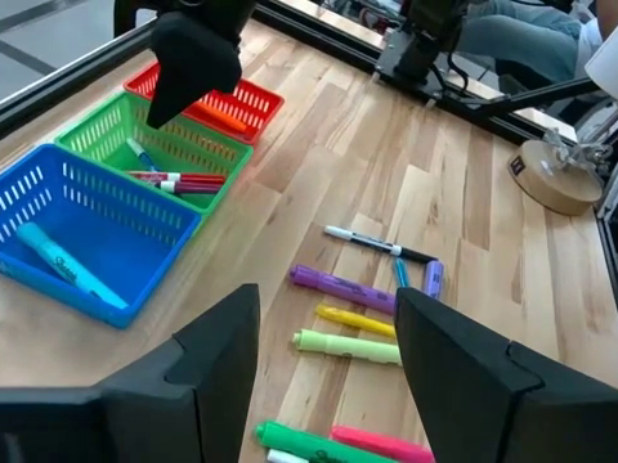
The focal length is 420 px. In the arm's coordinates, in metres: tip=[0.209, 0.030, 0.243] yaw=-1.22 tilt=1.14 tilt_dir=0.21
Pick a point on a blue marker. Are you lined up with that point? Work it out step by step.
Blue marker: at (32, 236)
Where the gripper would land if it went straight down: below the picture
Error right in the picture: about -0.176 m
Error up in the picture: about 0.178 m
Picture right, in the arm's axes = (cos(yaw), sin(yaw)) = (cos(-1.22), sin(-1.22)) = (0.344, -0.939)
Picture up, in the arm's axes = (-sin(yaw), cos(yaw)) = (0.939, 0.344)
Move = error right * picture right + error up * picture up = -0.176 * (0.344, -0.939) + 0.178 * (0.939, 0.344) = (0.107, 0.226) m
Target = tip + move = (0.209, 0.030) + (0.107, 0.226) = (0.316, 0.256) m
Length of the move = sqrt(0.107^2 + 0.226^2) = 0.250 m
Lined up (within 0.02 m)? 0.250 >= 0.02, so no
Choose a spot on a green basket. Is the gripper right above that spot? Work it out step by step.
Green basket: at (187, 148)
Where the gripper would land if it went straight down: below the picture
Error right in the picture: about -0.076 m
Error up in the picture: about 0.324 m
Picture right, in the arm's axes = (cos(yaw), sin(yaw)) = (cos(-1.22), sin(-1.22)) = (0.344, -0.939)
Picture up, in the arm's axes = (-sin(yaw), cos(yaw)) = (0.939, 0.344)
Move = error right * picture right + error up * picture up = -0.076 * (0.344, -0.939) + 0.324 * (0.939, 0.344) = (0.278, 0.183) m
Target = tip + move = (0.209, 0.030) + (0.278, 0.183) = (0.487, 0.213) m
Length of the move = sqrt(0.278^2 + 0.183^2) = 0.333 m
Lined up (within 0.02 m)? 0.333 >= 0.02, so no
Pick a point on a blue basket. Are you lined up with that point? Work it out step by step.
Blue basket: at (121, 226)
Where the gripper would land if it went straight down: below the picture
Error right in the picture: about -0.116 m
Error up in the picture: about 0.218 m
Picture right, in the arm's axes = (cos(yaw), sin(yaw)) = (cos(-1.22), sin(-1.22)) = (0.344, -0.939)
Picture up, in the arm's axes = (-sin(yaw), cos(yaw)) = (0.939, 0.344)
Move = error right * picture right + error up * picture up = -0.116 * (0.344, -0.939) + 0.218 * (0.939, 0.344) = (0.165, 0.184) m
Target = tip + move = (0.209, 0.030) + (0.165, 0.184) = (0.374, 0.214) m
Length of the move = sqrt(0.165^2 + 0.184^2) = 0.247 m
Lined up (within 0.02 m)? 0.247 >= 0.02, so no
